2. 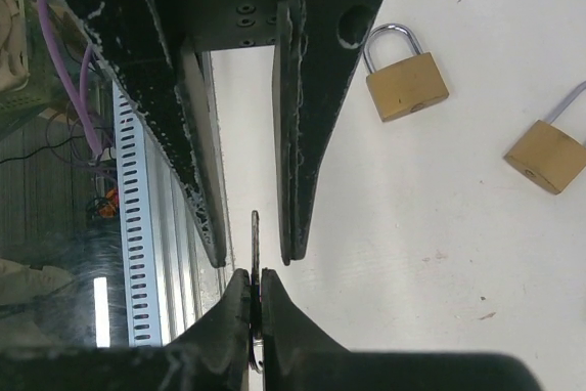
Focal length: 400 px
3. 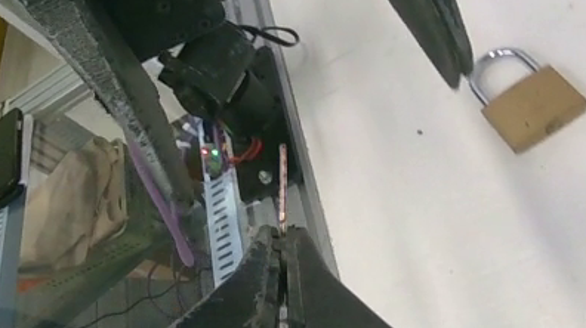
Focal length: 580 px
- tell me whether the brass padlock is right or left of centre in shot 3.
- Right.
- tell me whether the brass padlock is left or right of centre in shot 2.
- Right.
